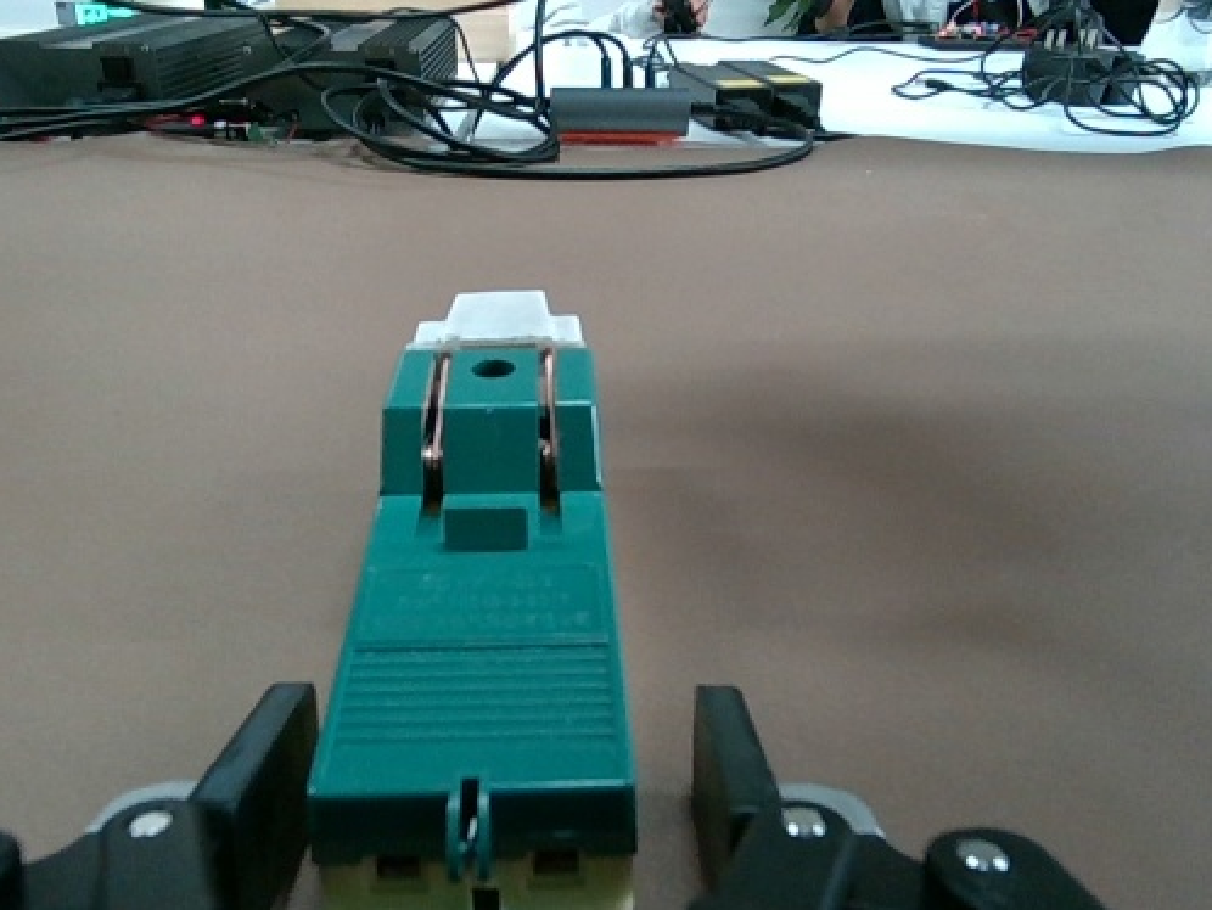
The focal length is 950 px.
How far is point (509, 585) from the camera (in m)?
0.157
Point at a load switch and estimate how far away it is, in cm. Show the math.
Pixel: (487, 628)
Endpoints: (349, 616), (616, 616)
Span in the image = 616 − 349 = 267 px
Actual span ≈ 4.3 cm
Depth = focal length × actual span ÷ span in the image = 950 × 4.3 ÷ 267 = 15.3 cm
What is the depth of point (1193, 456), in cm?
25.8
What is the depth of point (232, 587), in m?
0.206
